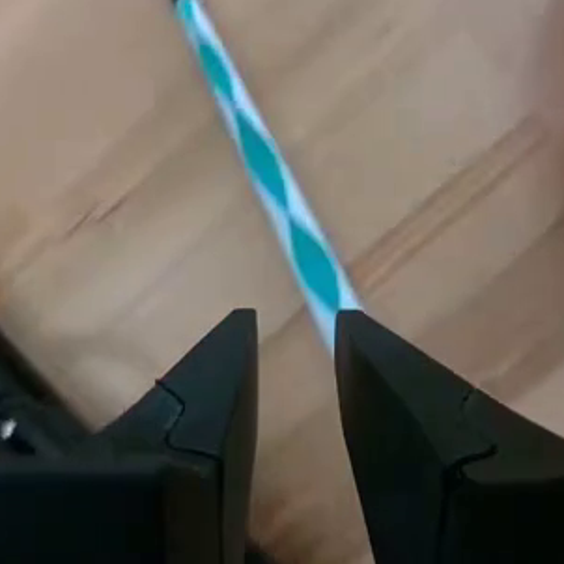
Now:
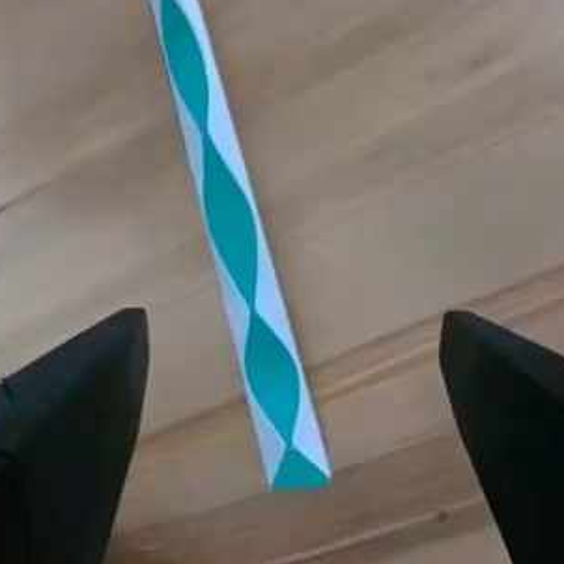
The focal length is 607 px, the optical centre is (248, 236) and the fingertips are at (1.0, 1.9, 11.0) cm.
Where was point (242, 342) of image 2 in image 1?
[291, 249]
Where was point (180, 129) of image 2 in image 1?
[221, 116]
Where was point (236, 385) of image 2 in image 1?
[297, 292]
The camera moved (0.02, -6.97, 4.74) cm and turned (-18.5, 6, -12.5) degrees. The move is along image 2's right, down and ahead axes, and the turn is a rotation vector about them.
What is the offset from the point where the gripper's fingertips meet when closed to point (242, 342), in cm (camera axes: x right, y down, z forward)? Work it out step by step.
Same point in image 1: (291, 249)
Lens distortion: small
With the camera's turn undone = (291, 249) rotated by (18.5, -6, 12.5) degrees = (246, 51)
Parallax in y = 51 - 342 = -291 px
Pixels from centre = 51 - 236 = -185 px
Depth = (focal length * move down - pixels from centre * move ahead) / parallax = (607 * (-6.97) - (-185) * 4.74) / (-291) = (-4230.79 - (-876.9)) / (-291) = -3353.89 / (-291) = 11.5 cm
Right of the camera = (x - centre x) * depth / focal length = (242 - 248) * 11.5 / 607 = -0.1 cm
Down from the camera = (y - centre y) * depth / focal length = (342 - 236) * 11.5 / 607 = 2.0 cm
Offset = (right, down, depth) - fingertips = (-0.1, 2.0, 11.5) - (1.0, 1.9, 11.0) = (-1.1, 0.1, 0.5) cm
Between the fingers? yes
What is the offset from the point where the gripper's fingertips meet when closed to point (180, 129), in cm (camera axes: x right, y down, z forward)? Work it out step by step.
Same point in image 1: (221, 116)
Lens distortion: small
With the camera's turn undone = (221, 116) rotated by (18.5, -6, 12.5) degrees = (203, -122)
Parallax in y = -122 - 129 = -251 px
Pixels from centre = -122 - 236 = -358 px
Depth = (focal length * move down - pixels from centre * move ahead) / parallax = (607 * (-6.97) - (-358) * 4.74) / (-251) = (-4230.79 - (-1696.92)) / (-251) = -2533.87 / (-251) = 10.1 cm
Right of the camera = (x - centre x) * depth / focal length = (180 - 248) * 10.1 / 607 = -1.1 cm
Down from the camera = (y - centre y) * depth / focal length = (129 - 236) * 10.1 / 607 = -1.8 cm
Offset = (right, down, depth) - fingertips = (-1.1, -1.8, 10.1) - (1.0, 1.9, 11.0) = (-2.1, -3.7, -0.9) cm
Between the fingers? no
